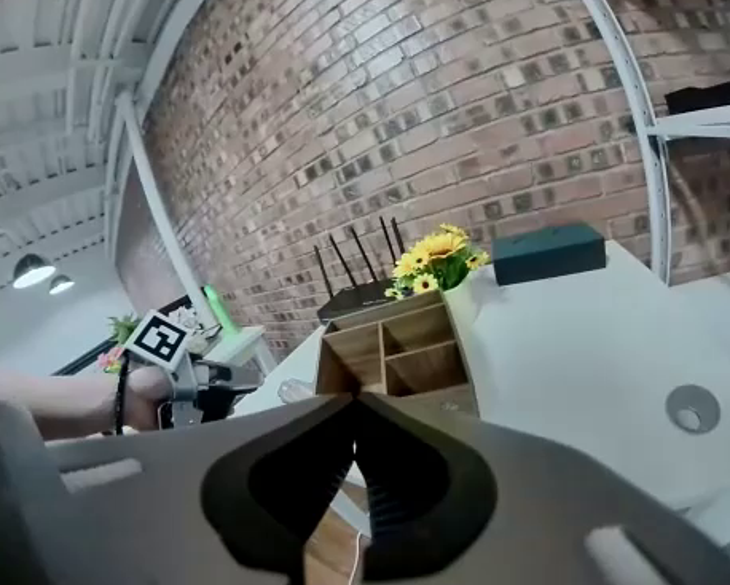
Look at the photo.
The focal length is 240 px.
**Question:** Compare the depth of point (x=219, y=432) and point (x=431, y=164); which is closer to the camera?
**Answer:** point (x=219, y=432)

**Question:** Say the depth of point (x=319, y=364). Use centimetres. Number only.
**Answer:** 32.9

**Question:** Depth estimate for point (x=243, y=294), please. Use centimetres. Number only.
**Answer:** 132.9

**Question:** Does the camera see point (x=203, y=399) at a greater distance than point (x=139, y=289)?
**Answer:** no

